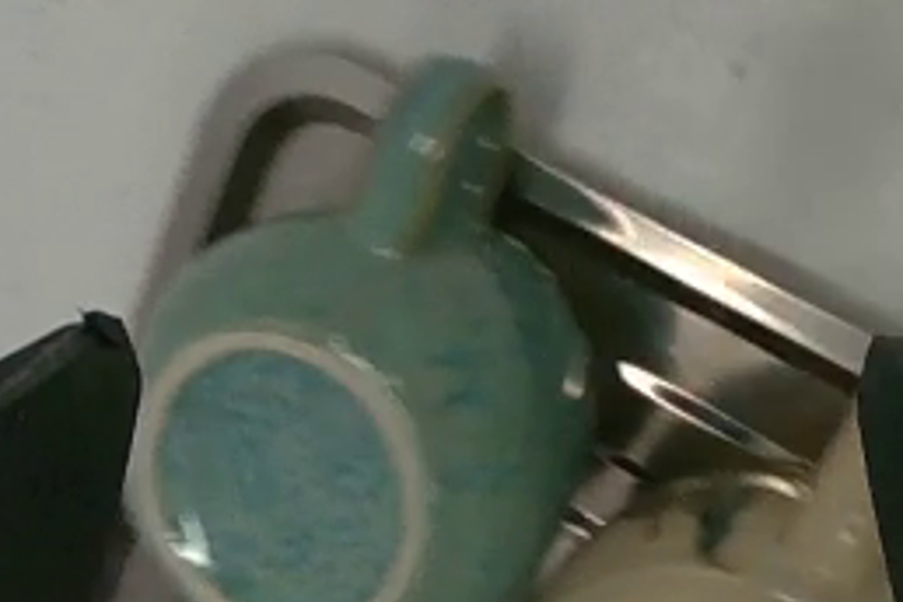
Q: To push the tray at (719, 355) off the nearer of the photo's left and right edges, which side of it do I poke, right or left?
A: Left
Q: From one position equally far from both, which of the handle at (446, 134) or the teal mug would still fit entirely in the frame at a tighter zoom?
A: The handle
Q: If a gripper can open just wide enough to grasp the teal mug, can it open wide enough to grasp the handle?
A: Yes
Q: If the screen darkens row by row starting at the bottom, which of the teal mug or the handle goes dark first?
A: The teal mug
